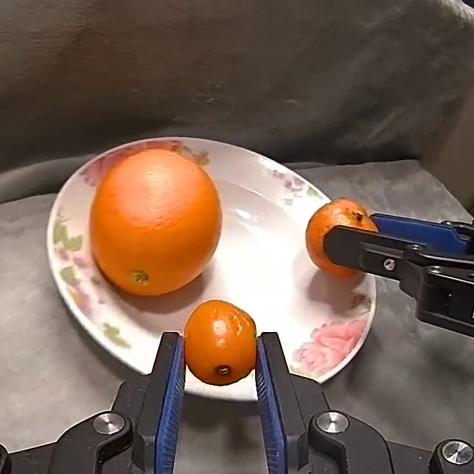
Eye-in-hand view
| which farther the flowered plate vs the large orange at <155, 209> | The flowered plate |
| gripper opening for the large orange at <155, 209> | 6.0 cm |
| the large orange at <155, 209> / the flowered plate at <260, 269> distance | 8.9 cm |
